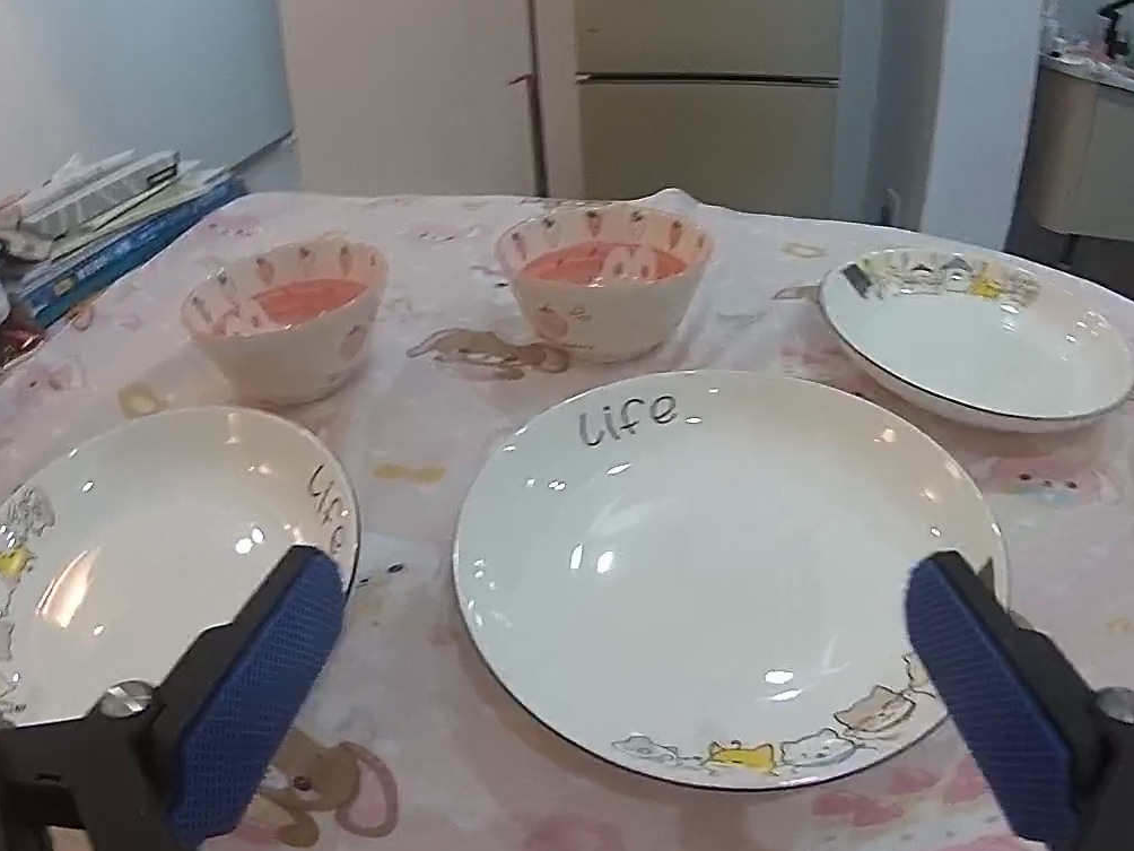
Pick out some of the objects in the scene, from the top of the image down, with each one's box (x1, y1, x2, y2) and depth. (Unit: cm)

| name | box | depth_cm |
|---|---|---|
| blue book | [9, 176, 246, 329] | 44.5 |
| white bowl | [497, 203, 713, 363] | 44.6 |
| white bowl | [181, 236, 387, 406] | 40.5 |
| white plate | [819, 246, 1134, 433] | 41.2 |
| white plate | [454, 372, 1006, 790] | 25.3 |

